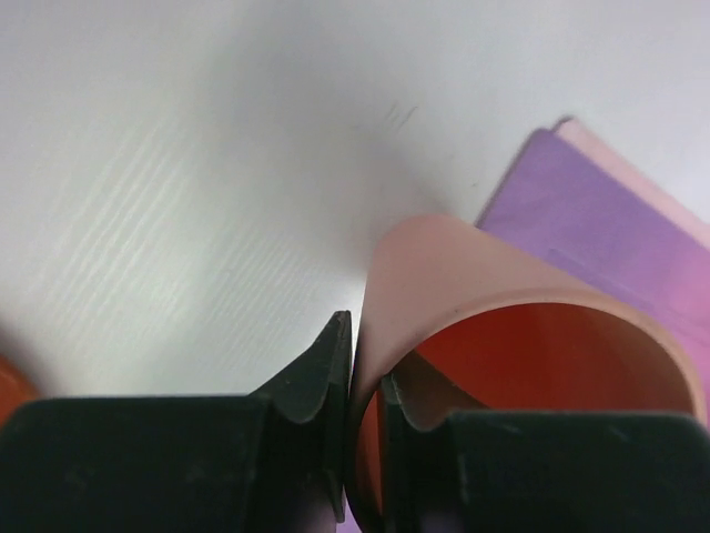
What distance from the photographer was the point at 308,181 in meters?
0.22

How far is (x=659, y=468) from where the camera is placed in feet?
0.10

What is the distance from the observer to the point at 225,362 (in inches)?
9.37

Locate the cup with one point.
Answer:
[467,267]

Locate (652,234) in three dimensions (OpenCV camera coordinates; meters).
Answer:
(0.184, -0.020, 0.270)

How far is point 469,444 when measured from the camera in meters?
0.04

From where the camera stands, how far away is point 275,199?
0.22 metres

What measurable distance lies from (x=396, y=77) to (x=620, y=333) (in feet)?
0.51

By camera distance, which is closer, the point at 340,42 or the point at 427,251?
the point at 427,251

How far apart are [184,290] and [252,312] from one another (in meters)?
0.04

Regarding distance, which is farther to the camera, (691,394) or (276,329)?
(276,329)

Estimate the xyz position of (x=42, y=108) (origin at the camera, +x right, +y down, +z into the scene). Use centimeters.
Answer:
(-14.0, -7.0, 18.8)

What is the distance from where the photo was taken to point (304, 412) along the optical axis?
68 mm

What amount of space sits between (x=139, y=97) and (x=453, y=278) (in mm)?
168

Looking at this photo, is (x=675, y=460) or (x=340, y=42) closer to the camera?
(x=675, y=460)

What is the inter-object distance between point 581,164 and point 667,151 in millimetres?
59

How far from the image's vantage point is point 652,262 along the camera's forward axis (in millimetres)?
276

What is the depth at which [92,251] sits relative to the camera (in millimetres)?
209
